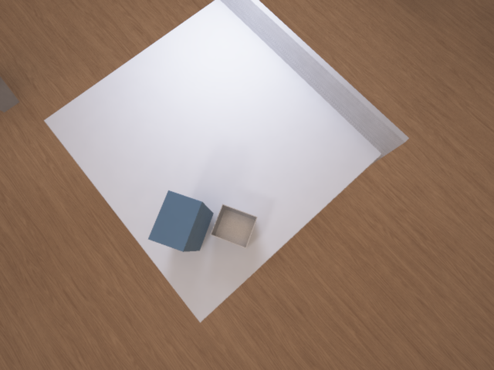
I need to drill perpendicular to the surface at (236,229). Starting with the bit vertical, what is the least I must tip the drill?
0°

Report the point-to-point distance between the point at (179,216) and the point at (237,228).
28 cm

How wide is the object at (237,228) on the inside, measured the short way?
10 cm

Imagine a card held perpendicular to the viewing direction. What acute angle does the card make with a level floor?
13°

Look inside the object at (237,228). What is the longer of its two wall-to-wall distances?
11 cm

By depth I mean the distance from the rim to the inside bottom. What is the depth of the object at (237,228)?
9 cm

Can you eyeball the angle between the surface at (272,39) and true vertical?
0°

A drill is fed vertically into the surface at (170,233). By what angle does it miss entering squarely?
0°

